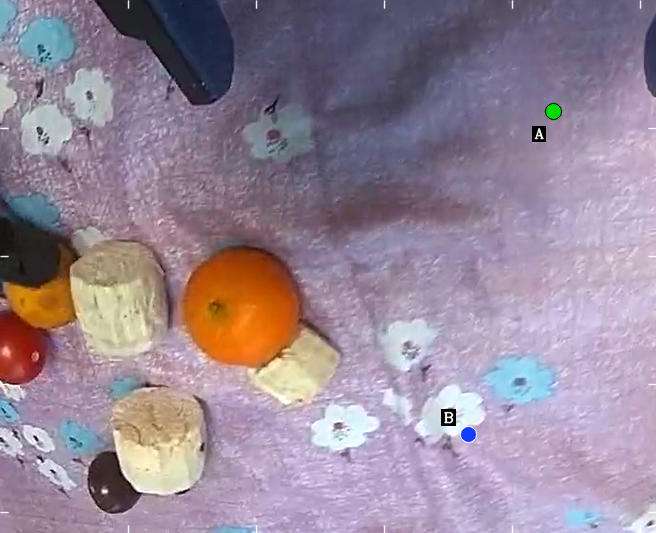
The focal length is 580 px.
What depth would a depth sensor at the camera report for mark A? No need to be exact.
14 cm.
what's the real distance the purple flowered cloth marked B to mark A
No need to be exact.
12 cm.
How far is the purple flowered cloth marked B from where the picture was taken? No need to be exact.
20 cm.
